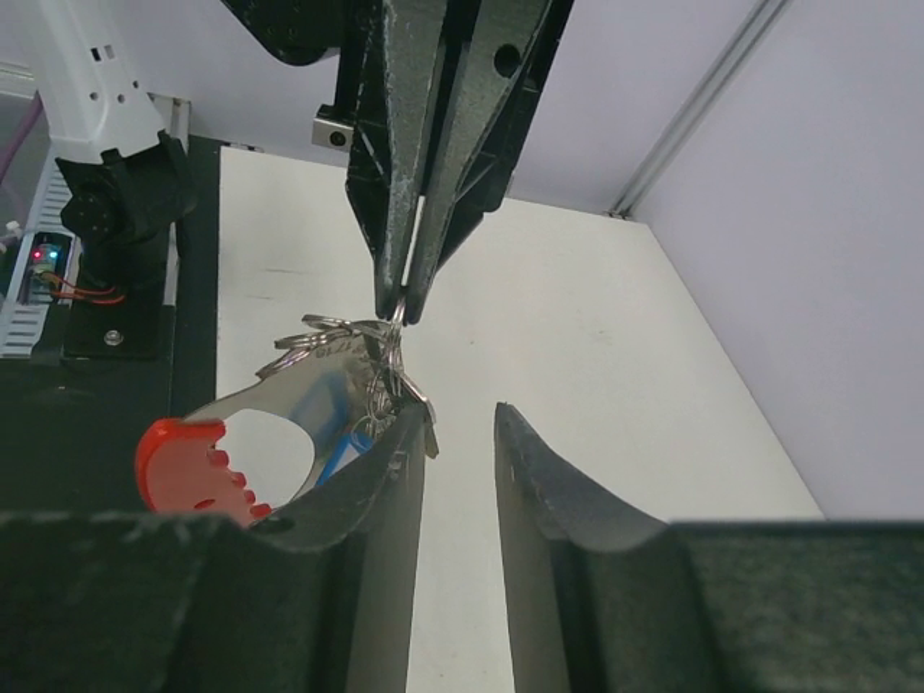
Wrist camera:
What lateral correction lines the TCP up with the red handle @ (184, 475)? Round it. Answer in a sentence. The sideways correction needed to align the end effector with the red handle @ (184, 475) is 8 cm to the left.
